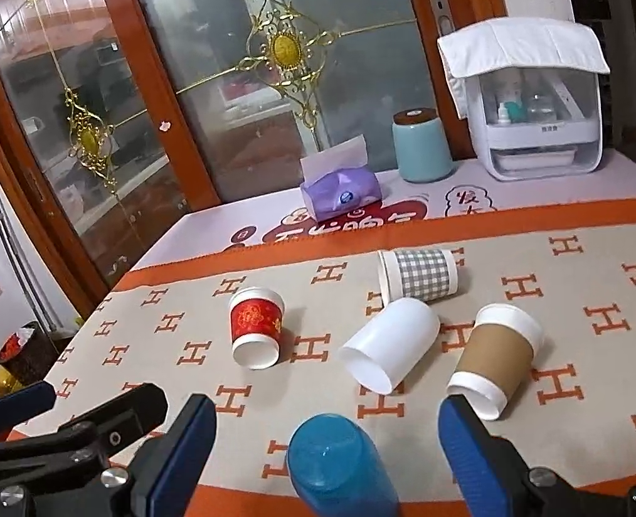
Out of the spot at (84, 192) and the spot at (78, 316), the one further from the camera is the spot at (78, 316).
The distance from the camera to the spot at (234, 113) minus the distance to the spot at (448, 492) comes out to 64.7 cm.
The photo places the spot at (188, 191) at a depth of 101.4 cm.
Looking through the camera, the spot at (371, 226) is about 66.4 cm away.
Along the camera's viewing axis, the spot at (512, 321) is 29.7 cm out.
The spot at (371, 226) and the spot at (512, 321) are 39.0 cm apart.
Between the spot at (448, 492) and the spot at (188, 191), the distance is 96.7 cm.
